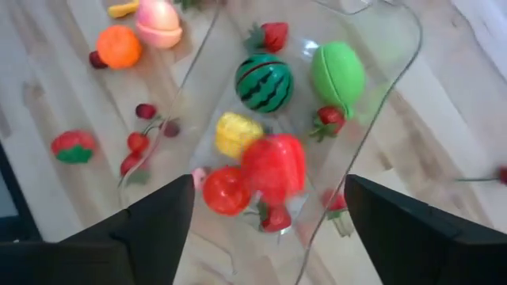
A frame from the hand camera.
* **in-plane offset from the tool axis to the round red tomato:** 3.9 centimeters left, 8.9 centimeters down.
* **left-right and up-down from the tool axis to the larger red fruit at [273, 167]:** 1.0 centimeters right, 5.7 centimeters down.
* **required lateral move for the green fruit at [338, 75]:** Right.
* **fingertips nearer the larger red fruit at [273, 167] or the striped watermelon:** The larger red fruit.
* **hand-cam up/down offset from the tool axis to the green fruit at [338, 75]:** 2.7 centimeters up.
